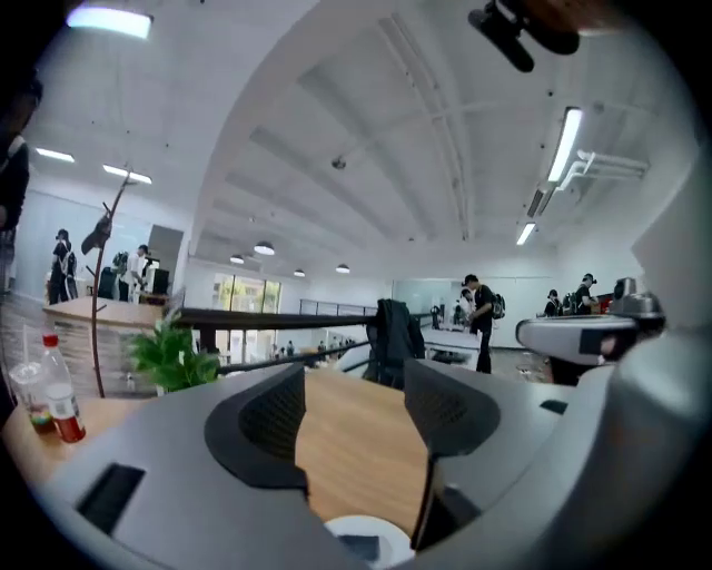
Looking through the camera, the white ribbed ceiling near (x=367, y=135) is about 2.09 meters away.
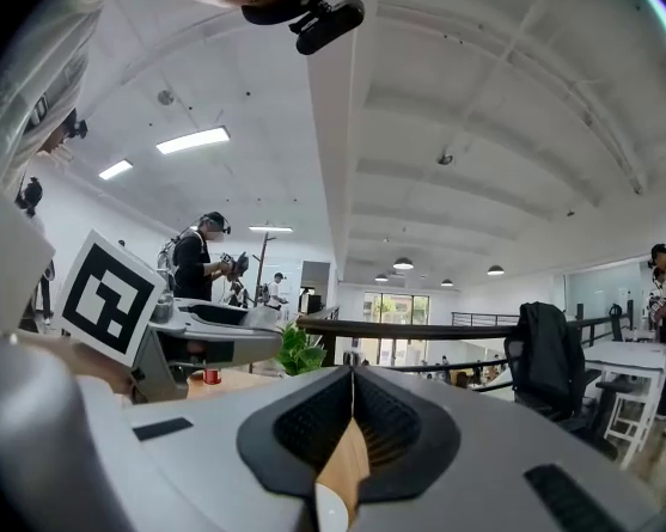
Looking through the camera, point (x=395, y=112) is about 1.94 meters away.
